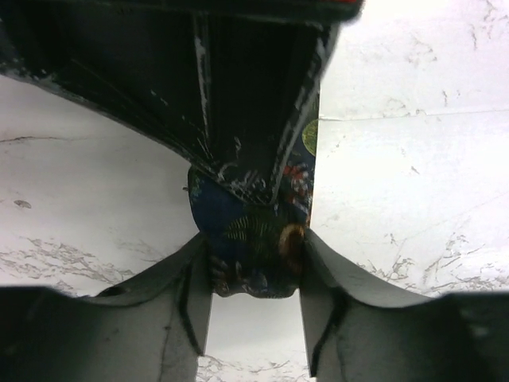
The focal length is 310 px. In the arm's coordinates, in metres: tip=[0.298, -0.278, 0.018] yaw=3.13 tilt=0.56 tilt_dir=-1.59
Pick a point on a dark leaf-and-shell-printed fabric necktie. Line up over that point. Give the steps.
Dark leaf-and-shell-printed fabric necktie: at (255, 240)
Where the gripper would land: (255, 231)
Offset right in the picture ≈ 0.000 m
Offset up in the picture ≈ 0.010 m (measured in the arm's xy plane; from this camera angle, the point appears below the landing spot)
Picture right, in the arm's axes = (cos(yaw), sin(yaw)) = (cos(3.13), sin(3.13)) = (-1.000, 0.012)
Picture up, in the arm's axes = (-sin(yaw), cos(yaw)) = (-0.012, -1.000)
Move = offset right * picture right + offset up * picture up = 0.000 * (-1.000, 0.012) + 0.010 * (-0.012, -1.000) = (0.000, -0.010) m
Target = tip + move = (0.298, -0.278) + (0.000, -0.010) = (0.298, -0.288) m
Length of the move = sqrt(0.000^2 + (-0.010)^2) = 0.010 m
Lined up to begin with (within 0.02 m)? 0.010 < 0.02, so yes
